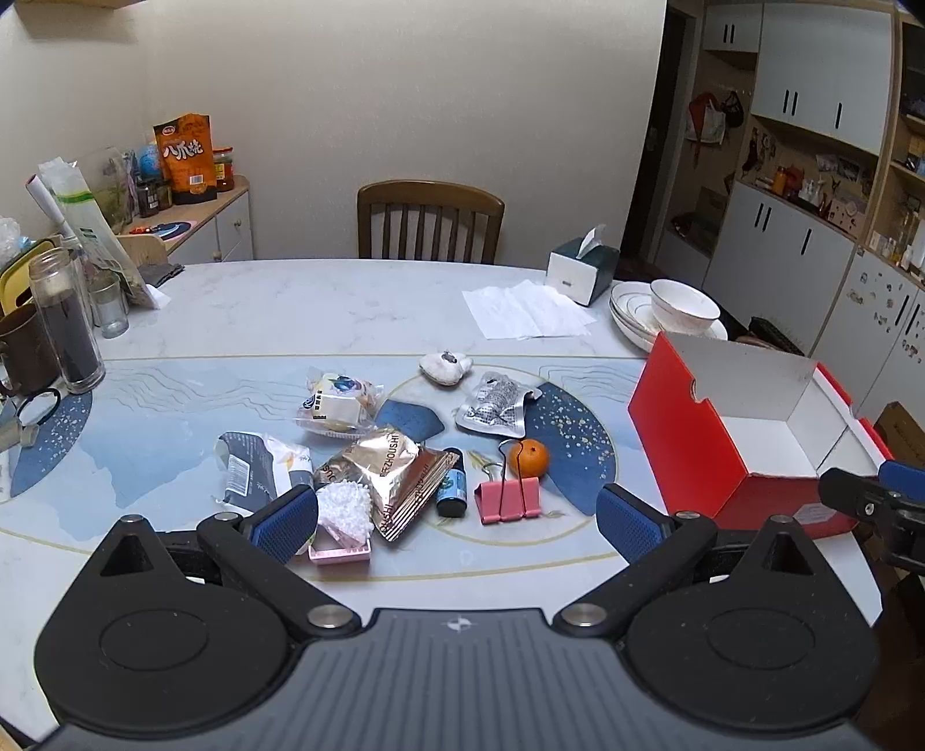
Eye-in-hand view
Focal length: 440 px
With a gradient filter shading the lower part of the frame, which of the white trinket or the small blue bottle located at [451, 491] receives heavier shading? the small blue bottle
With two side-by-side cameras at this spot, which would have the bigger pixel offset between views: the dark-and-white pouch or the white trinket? the dark-and-white pouch
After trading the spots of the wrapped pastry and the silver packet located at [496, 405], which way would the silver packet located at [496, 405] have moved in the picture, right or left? left
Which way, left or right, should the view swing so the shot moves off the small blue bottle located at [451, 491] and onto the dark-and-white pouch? left
